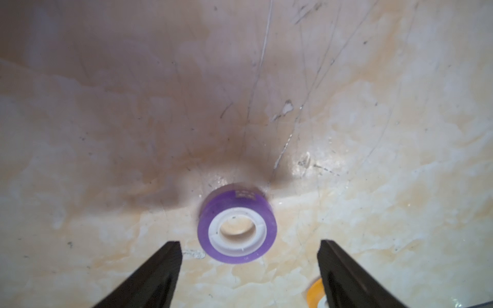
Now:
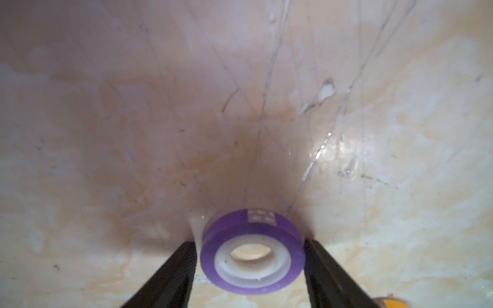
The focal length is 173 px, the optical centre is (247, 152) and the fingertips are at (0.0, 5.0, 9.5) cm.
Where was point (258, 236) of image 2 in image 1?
[243, 209]
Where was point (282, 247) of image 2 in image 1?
[261, 219]
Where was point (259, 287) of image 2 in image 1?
[242, 256]
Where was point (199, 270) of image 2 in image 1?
[195, 242]
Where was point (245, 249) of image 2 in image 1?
[232, 225]
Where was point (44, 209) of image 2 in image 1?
[73, 188]
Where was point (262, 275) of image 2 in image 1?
[245, 245]
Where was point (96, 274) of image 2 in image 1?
[104, 250]
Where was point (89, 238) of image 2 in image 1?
[105, 215]
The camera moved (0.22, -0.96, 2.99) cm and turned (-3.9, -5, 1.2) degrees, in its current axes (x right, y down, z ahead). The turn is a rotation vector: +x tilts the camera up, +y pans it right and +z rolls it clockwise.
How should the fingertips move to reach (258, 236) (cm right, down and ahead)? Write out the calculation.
Match in image 1: (243, 209)
Lens distortion: small
Corrected for the turn = (243, 209) rotated by (3.9, 5, -1.2) degrees = (259, 196)
Disparity in y = 196 - 236 = -40 px
Pixels from centre = 196 - 152 = 44 px
Depth = (focal length * move down - pixels from centre * move ahead) / disparity = (173 * (-0.96) - 44 * 2.99) / (-40) = (-166.08 - 131.56) / (-40) = -297.64 / (-40) = 7.4 cm
Right of the camera ~ 0.5 cm
Down from the camera ~ 3.4 cm
Offset = (right, down, depth) - fingertips = (0.5, 3.4, 7.4) - (0.0, 5.0, 9.5) = (0.5, -1.6, -2.1) cm
Between the fingers? no
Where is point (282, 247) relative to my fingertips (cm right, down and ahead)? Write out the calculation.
Match in image 1: (261, 219)
Lens distortion: small
Corrected for the turn = (261, 219) rotated by (3.9, 5, -1.2) degrees = (277, 206)
Disparity in y = 206 - 247 = -41 px
Pixels from centre = 206 - 152 = 54 px
Depth = (focal length * move down - pixels from centre * move ahead) / disparity = (173 * (-0.96) - 54 * 2.99) / (-41) = (-166.08 - 161.46) / (-41) = -327.54 / (-41) = 8.0 cm
Right of the camera ~ 1.6 cm
Down from the camera ~ 4.1 cm
Offset = (right, down, depth) - fingertips = (1.6, 4.1, 8.0) - (0.0, 5.0, 9.5) = (1.6, -0.9, -1.5) cm
Between the fingers? maybe
